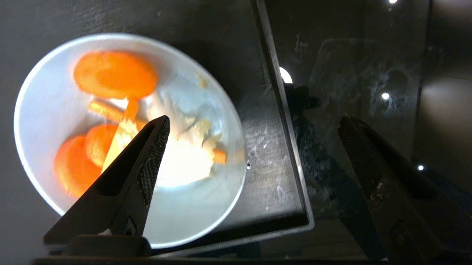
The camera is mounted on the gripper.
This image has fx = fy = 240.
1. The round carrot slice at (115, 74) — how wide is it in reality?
Approximately 27 millimeters
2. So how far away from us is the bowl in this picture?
Approximately 152 millimeters
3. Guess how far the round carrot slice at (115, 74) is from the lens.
Approximately 129 millimeters
